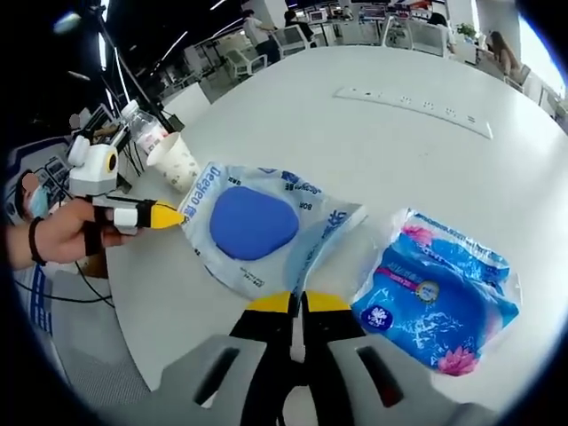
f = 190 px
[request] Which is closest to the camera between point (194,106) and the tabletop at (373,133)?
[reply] the tabletop at (373,133)
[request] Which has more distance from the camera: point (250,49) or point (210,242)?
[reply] point (250,49)
